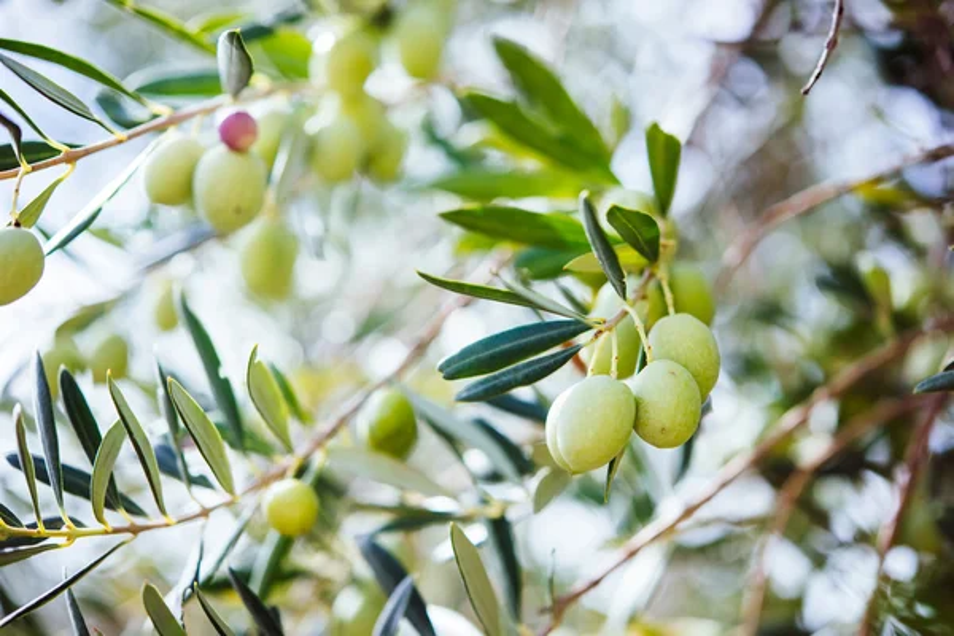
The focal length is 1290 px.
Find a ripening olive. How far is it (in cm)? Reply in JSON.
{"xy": [590, 423], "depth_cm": 28.8}
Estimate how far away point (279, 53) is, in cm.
45.7
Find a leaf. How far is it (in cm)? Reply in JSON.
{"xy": [48, 431], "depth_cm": 32.3}
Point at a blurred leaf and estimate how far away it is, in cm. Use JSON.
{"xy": [213, 371], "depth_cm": 36.9}
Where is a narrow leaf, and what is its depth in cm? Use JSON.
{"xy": [517, 376], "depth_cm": 32.3}
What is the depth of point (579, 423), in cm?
28.9
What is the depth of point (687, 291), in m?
0.355
